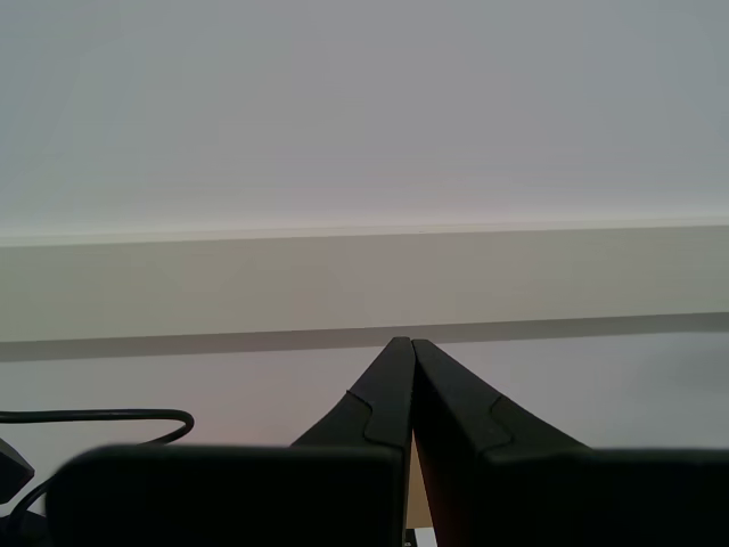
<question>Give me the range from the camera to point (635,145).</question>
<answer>278 mm</answer>
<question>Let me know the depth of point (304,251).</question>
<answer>290 mm</answer>
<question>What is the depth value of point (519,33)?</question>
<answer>282 mm</answer>
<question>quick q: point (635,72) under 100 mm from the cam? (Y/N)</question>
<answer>N</answer>
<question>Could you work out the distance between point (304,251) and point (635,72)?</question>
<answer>236 mm</answer>
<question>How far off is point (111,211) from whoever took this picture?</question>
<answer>295 mm</answer>
